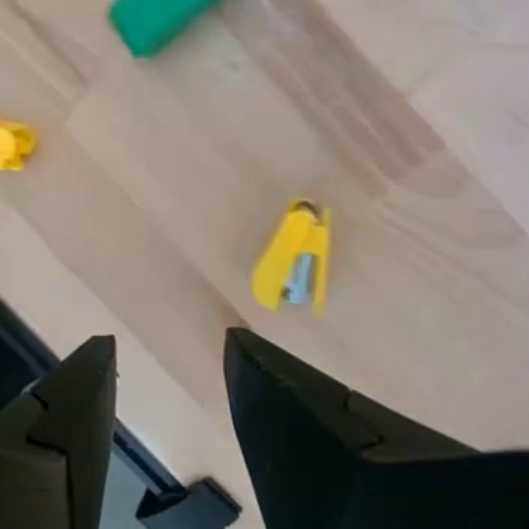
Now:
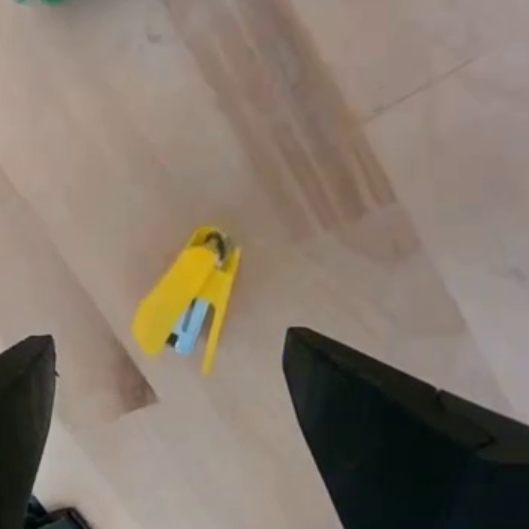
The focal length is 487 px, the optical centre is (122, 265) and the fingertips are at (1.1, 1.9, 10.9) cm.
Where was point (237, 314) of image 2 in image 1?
[336, 260]
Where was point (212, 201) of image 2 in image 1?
[298, 179]
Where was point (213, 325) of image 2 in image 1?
[319, 272]
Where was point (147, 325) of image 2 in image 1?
[262, 285]
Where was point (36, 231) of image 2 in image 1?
[152, 231]
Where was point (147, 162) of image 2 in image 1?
[240, 159]
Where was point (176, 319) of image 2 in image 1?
[286, 275]
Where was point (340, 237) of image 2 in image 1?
[406, 185]
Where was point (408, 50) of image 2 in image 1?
[432, 35]
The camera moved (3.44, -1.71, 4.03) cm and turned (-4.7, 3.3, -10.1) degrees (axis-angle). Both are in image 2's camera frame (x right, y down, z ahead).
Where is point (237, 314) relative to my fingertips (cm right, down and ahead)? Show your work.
Same point in image 1: (336, 260)
Lens distortion: small
Without the rotation = (336, 260) rotated by (4.7, -3.3, 10.1) degrees = (305, 255)
Shift in x = 305 - 237 = 68 px
Pixels from centre = 305 - 122 = 183 px
Depth = (focal length × move right - pixels from centre × move ahead) / shift = (487 × 3.44 - 183 × 4.03) / 68 = (1675.28 - 737.49) / 68 = 937.79 / 68 = 13.8 cm
Right of the camera = (x - centre x) × depth / focal length = (237 - 122) × 13.8 / 487 = 3.3 cm
Down from the camera = (y - centre y) × depth / focal length = (314 - 265) × 13.8 / 487 = 1.4 cm
Offset = (right, down, depth) - fingertips = (3.3, 1.4, 13.8) - (1.1, 1.9, 10.9) = (2.2, -0.5, 2.9) cm
Between the fingers? no
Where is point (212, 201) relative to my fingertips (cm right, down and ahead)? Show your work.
Same point in image 1: (298, 179)
Lens distortion: small
Without the rotation = (298, 179) rotated by (4.7, -3.3, 10.1) degrees = (285, 169)
Shift in x = 285 - 212 = 73 px
Pixels from centre = 285 - 122 = 163 px
Depth = (focal length × move right - pixels from centre × move ahead) / shift = (487 × 3.44 - 163 × 4.03) / 73 = (1675.28 - 656.89) / 73 = 1018.39 / 73 = 14.0 cm
Right of the camera = (x - centre x) × depth / focal length = (212 - 122) × 14.0 / 487 = 2.6 cm
Down from the camera = (y - centre y) × depth / focal length = (201 - 265) × 14.0 / 487 = -1.8 cm
Offset = (right, down, depth) - fingertips = (2.6, -1.8, 14.0) - (1.1, 1.9, 10.9) = (1.5, -3.7, 3.1) cm
Between the fingers? no
